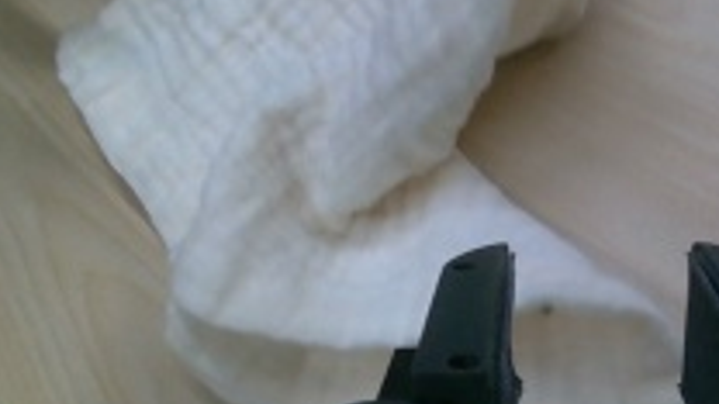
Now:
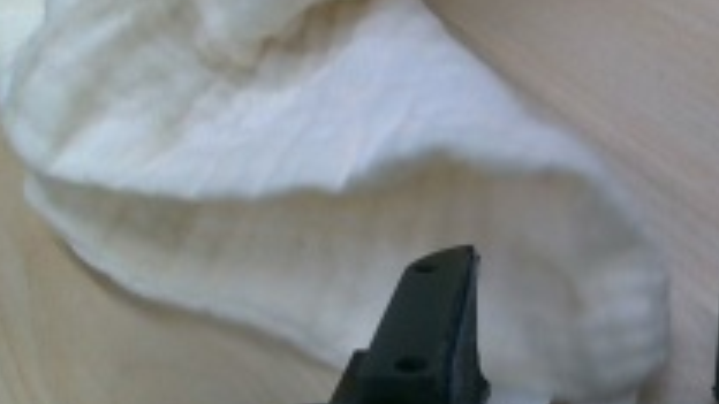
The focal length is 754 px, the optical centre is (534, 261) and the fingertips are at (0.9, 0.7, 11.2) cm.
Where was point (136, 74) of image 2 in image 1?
[269, 243]
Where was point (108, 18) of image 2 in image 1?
[249, 202]
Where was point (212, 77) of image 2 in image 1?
[316, 242]
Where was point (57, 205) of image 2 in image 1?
[200, 349]
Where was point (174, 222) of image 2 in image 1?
[291, 362]
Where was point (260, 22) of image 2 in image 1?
[354, 200]
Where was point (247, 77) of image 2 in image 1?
[341, 240]
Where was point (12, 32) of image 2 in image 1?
[179, 214]
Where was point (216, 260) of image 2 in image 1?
[326, 393]
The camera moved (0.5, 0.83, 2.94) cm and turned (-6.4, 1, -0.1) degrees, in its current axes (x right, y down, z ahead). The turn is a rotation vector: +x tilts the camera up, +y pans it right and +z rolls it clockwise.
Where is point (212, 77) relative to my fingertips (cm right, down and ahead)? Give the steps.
Same point in image 1: (316, 242)
Lens distortion: small
Corrected for the turn = (316, 242) rotated by (6.4, -1, 0.1) degrees = (300, 156)
Shift in x = 300 - 212 = 88 px
Pixels from centre = 300 - 534 = -234 px
Depth = (focal length × move right - pixels from centre × move ahead) / shift = (754 × 0.5 - (-234) × 2.94) / 88 = (377 - (-687.96)) / 88 = 1064.96 / 88 = 12.1 cm
Right of the camera = (x - centre x) × depth / focal length = (212 - 534) × 12.1 / 754 = -5.2 cm
Down from the camera = (y - centre y) × depth / focal length = (77 - 261) × 12.1 / 754 = -3.0 cm
Offset = (right, down, depth) - fingertips = (-5.2, -3.0, 12.1) - (0.9, 0.7, 11.2) = (-6.1, -3.7, 0.9) cm
Between the fingers? no
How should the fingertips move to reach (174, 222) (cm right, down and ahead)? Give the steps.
Same point in image 1: (291, 362)
Lens distortion: small
Corrected for the turn = (291, 362) rotated by (6.4, -1, 0.1) degrees = (278, 277)
Shift in x = 278 - 174 = 104 px
Pixels from centre = 278 - 534 = -256 px
Depth = (focal length × move right - pixels from centre × move ahead) / shift = (754 × 0.5 - (-256) × 2.94) / 104 = (377 - (-752.64)) / 104 = 1129.64 / 104 = 10.9 cm
Right of the camera = (x - centre x) × depth / focal length = (174 - 534) × 10.9 / 754 = -5.2 cm
Down from the camera = (y - centre y) × depth / focal length = (222 - 261) × 10.9 / 754 = -0.6 cm
Offset = (right, down, depth) - fingertips = (-5.2, -0.6, 10.9) - (0.9, 0.7, 11.2) = (-6.1, -1.3, -0.3) cm
Between the fingers? no
